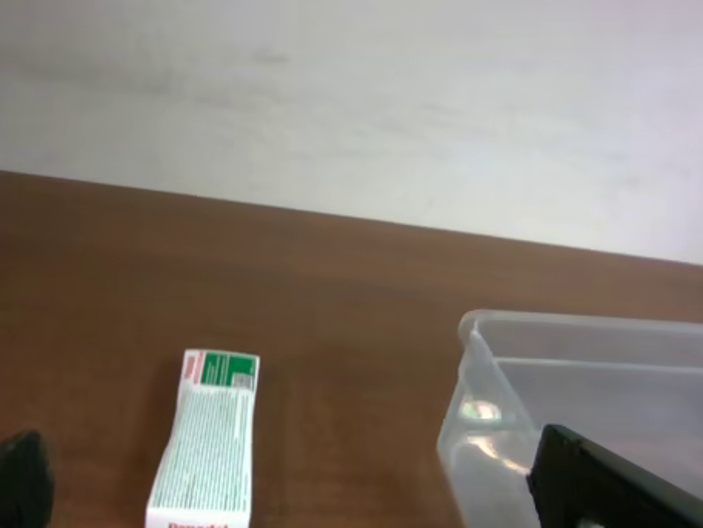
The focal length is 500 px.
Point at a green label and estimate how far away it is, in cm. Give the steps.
Location: (228, 368)
Edges: (203, 366), (253, 373)
Apparent size = √((253 − 203)² + (373 − 366)²) = 50 px
Real size ≈ 3.3 cm
Distance from the camera = focal length × real size ÷ apparent size = 500 × 3.3 ÷ 50 = 33.0 cm
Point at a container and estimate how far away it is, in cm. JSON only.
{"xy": [669, 390], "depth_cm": 34.2}
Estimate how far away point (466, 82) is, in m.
0.543
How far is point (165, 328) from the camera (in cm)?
39.7
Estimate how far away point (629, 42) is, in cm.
51.9
